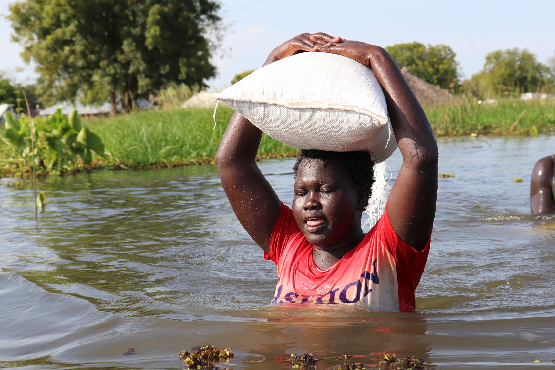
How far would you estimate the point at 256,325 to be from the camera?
2.30 meters

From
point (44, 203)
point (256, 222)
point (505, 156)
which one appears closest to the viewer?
point (256, 222)

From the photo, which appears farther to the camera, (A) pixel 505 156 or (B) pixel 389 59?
(A) pixel 505 156

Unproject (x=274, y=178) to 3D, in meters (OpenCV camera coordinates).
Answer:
(-0.04, -0.09, 8.31)

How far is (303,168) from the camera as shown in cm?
227

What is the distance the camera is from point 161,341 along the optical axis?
2.17m

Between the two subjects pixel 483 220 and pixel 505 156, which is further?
pixel 505 156

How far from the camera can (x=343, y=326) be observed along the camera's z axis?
85.2 inches

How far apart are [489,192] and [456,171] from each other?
1864 millimetres

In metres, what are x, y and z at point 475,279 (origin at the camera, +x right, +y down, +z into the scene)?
(1.27, 0.60, 3.68)

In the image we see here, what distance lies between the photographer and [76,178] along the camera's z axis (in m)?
9.63

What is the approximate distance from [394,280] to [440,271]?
5.94ft

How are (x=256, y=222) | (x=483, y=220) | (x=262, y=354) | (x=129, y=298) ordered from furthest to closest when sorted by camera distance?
(x=483, y=220), (x=129, y=298), (x=256, y=222), (x=262, y=354)

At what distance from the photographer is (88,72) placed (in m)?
33.1

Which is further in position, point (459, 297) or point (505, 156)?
point (505, 156)

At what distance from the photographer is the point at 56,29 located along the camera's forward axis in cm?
3201

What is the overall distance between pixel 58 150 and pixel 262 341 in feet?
27.7

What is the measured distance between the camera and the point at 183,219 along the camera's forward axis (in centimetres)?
573

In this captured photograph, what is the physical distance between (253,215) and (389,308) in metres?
0.70

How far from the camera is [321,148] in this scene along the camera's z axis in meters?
2.25

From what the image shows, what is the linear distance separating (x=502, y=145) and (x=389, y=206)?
35.8 feet

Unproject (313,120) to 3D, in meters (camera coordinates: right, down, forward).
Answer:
(0.13, -0.23, 2.11)

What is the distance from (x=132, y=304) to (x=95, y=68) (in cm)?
3232
